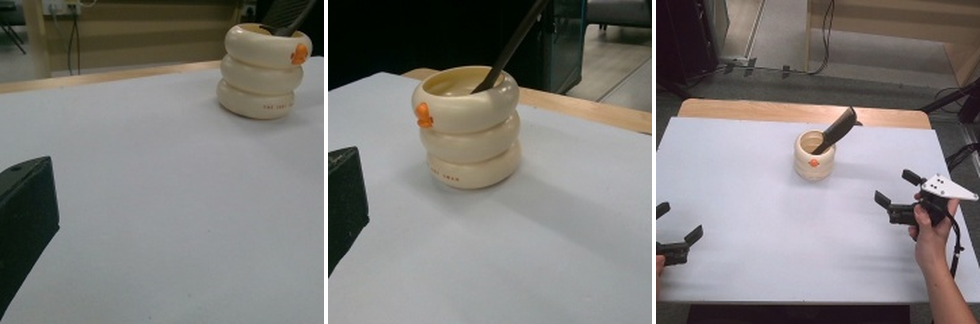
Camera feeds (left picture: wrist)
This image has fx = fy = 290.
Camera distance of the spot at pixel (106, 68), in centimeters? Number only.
161.6
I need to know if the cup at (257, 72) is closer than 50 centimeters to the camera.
yes
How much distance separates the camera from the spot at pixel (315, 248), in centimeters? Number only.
20.3
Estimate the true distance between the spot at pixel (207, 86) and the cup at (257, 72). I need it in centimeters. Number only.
12.8
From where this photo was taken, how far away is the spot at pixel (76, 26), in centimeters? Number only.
145.1
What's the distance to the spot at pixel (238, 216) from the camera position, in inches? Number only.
8.9
